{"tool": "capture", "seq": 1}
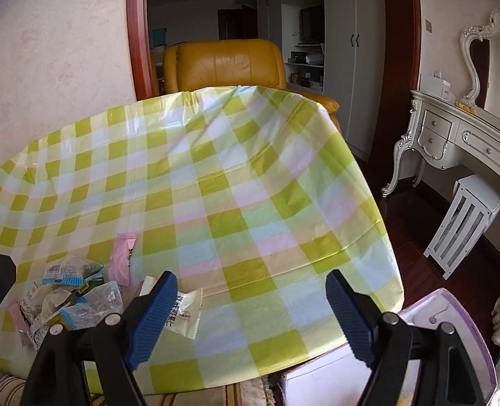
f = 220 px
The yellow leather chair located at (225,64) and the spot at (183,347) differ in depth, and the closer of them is the spot at (183,347).
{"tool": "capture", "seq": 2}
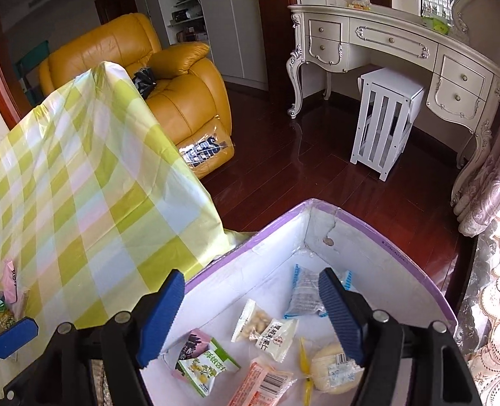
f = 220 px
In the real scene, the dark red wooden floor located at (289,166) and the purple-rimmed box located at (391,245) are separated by 38.5in, point to point.
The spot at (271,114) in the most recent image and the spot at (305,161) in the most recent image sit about 22.7in from each other.
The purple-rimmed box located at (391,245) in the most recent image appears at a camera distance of 8.0in.
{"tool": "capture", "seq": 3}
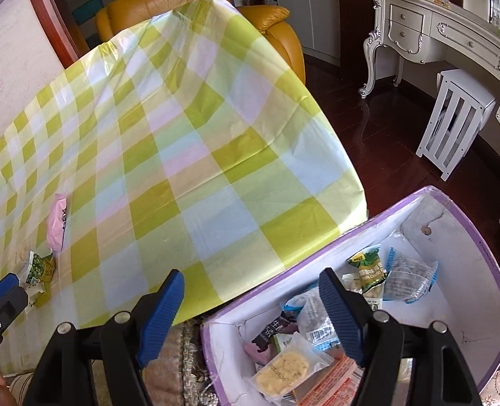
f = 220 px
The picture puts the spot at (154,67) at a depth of 14.3in.
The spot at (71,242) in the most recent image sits 8.9in from the camera.
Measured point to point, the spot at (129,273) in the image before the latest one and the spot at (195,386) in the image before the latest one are 6.4in apart.
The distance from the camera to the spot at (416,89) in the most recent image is 45.1in.
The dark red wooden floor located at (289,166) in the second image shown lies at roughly 45.4in from the camera.
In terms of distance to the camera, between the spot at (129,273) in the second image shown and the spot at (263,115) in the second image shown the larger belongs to the spot at (263,115) in the second image shown.
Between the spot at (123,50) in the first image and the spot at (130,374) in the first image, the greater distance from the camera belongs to the spot at (123,50) in the first image.
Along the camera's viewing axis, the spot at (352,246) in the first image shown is 11.4in out.
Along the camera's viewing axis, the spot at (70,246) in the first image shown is 12.4in out.
